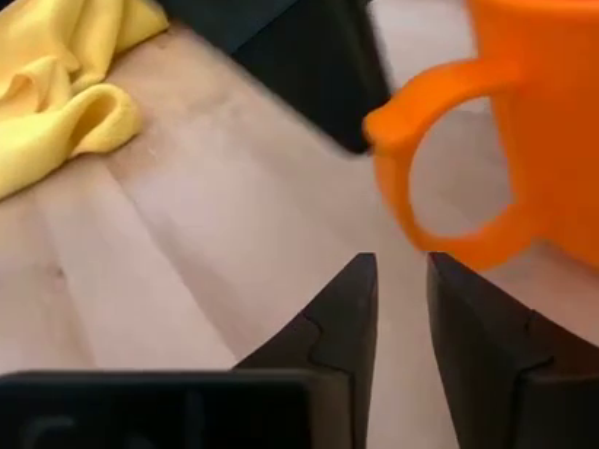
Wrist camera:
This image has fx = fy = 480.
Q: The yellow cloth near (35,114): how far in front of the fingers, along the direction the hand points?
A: approximately 26 cm
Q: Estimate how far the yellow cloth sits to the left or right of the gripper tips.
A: 26 cm left
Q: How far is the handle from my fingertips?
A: approximately 4 cm
